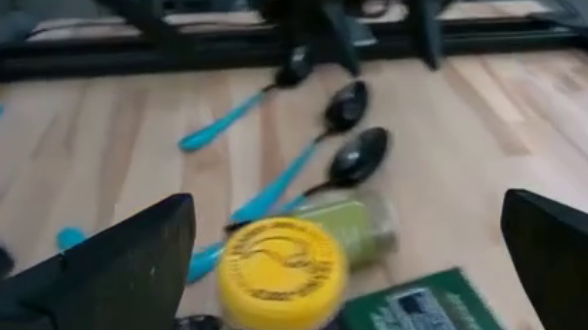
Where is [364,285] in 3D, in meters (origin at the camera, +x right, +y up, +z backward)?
(0.045, -0.076, -0.298)

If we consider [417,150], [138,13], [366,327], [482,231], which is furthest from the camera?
[138,13]

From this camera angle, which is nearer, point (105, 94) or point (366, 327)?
point (366, 327)

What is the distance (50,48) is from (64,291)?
0.561 m

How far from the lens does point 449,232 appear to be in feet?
1.084

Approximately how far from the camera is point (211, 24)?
62.4 cm

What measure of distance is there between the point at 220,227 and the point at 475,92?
0.312m

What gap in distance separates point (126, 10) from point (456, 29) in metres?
0.401

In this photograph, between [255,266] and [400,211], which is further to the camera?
[400,211]

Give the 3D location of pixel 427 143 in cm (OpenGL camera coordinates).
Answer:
(12.1, 1.9, -41.5)

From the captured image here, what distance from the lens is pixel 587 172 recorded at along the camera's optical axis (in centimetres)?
37.9

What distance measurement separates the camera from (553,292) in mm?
97

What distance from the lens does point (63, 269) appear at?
2.83 inches

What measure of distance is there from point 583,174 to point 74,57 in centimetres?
53.3

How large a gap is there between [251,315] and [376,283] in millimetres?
146

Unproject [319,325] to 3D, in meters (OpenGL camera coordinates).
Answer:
(0.010, -0.060, -0.178)

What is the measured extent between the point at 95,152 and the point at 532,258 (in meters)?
0.386

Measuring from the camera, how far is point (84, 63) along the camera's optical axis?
0.525 m

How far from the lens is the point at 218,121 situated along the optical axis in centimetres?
44.7

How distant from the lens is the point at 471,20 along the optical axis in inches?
23.73

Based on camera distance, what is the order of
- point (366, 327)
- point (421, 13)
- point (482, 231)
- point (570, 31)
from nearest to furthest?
point (366, 327), point (482, 231), point (421, 13), point (570, 31)

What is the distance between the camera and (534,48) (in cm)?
56.5
